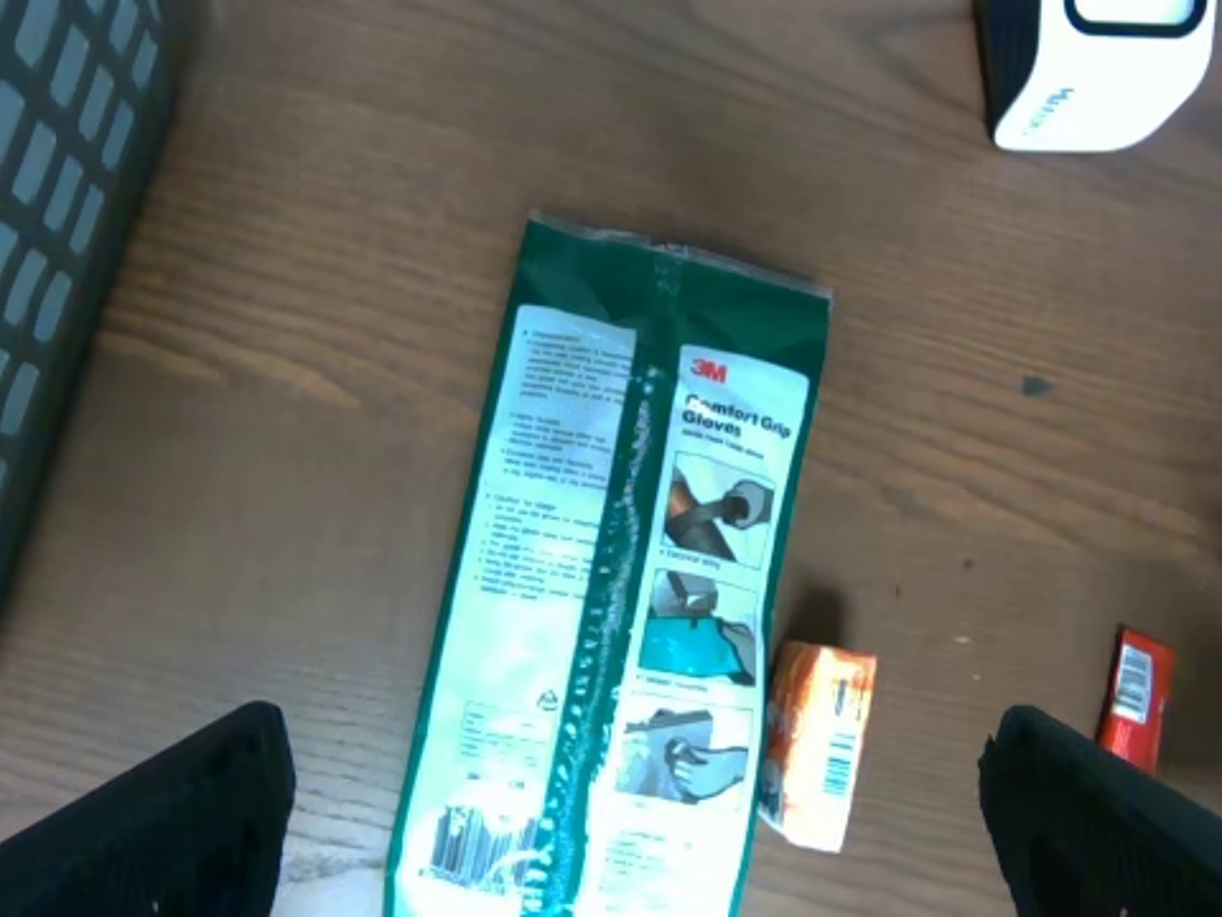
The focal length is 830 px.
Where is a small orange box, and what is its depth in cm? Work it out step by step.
Location: (821, 699)
Opposite edges: (793, 842), (830, 647)
Size in the image = sqrt((830 - 793)**2 + (842 - 647)**2) = 198 px
True size ~ 7.4 cm
Depth = focal length * true size / size in the image = 830 * 7.4 / 198 = 31.0 cm
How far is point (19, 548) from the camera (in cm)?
33.7
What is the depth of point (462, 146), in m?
0.391
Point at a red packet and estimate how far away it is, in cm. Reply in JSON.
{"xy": [1144, 661], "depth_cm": 39.4}
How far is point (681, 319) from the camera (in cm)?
34.8
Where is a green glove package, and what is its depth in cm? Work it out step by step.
Location: (579, 798)
Opposite edges: (453, 564), (769, 621)
Size in the image = sqrt((769 - 453)**2 + (621 - 564)**2) = 321 px
True size ~ 12.8 cm
Depth = focal length * true size / size in the image = 830 * 12.8 / 321 = 33.1 cm
